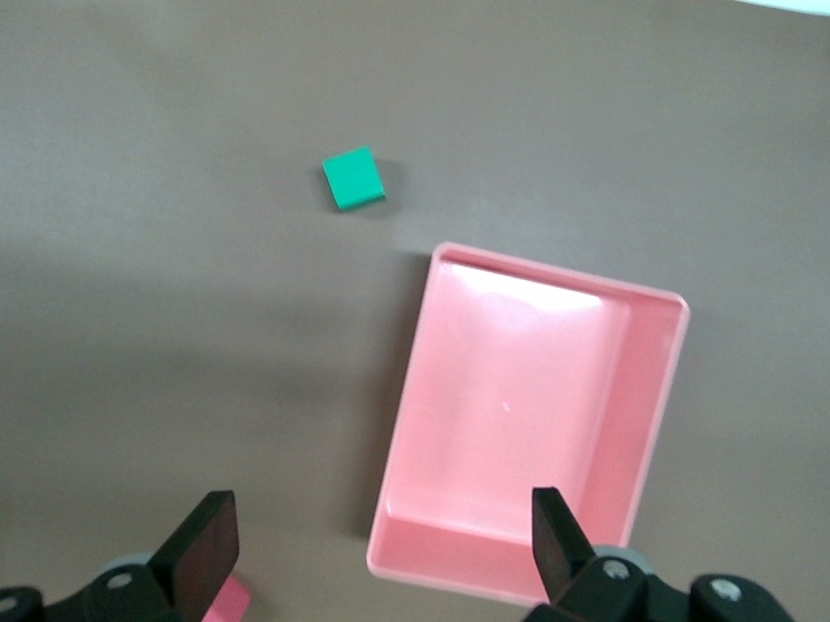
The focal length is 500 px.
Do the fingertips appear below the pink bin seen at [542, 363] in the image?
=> yes
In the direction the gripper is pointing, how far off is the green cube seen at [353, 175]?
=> approximately 13.8 in
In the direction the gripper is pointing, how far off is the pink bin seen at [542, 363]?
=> approximately 15.6 in
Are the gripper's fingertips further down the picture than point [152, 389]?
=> yes
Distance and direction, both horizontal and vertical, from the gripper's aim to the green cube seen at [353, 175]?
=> 1.9 in left, 6.1 in up
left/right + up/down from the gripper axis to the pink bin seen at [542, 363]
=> 6.1 in right, 1.7 in down
